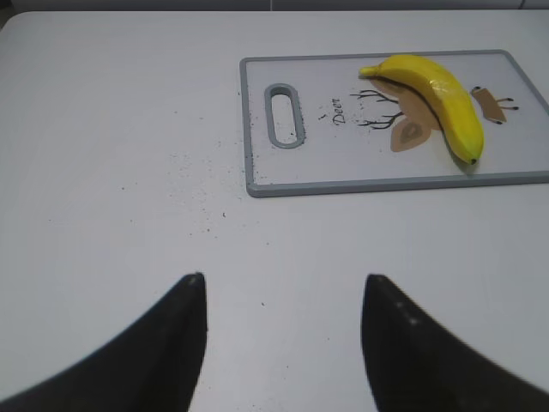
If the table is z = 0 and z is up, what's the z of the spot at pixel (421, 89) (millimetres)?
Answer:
Approximately 20 millimeters.
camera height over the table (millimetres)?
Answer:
Approximately 329 millimeters.
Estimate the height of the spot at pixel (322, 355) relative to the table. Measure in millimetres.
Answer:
Approximately 0 millimeters.
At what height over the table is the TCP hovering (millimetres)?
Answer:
Approximately 215 millimeters.
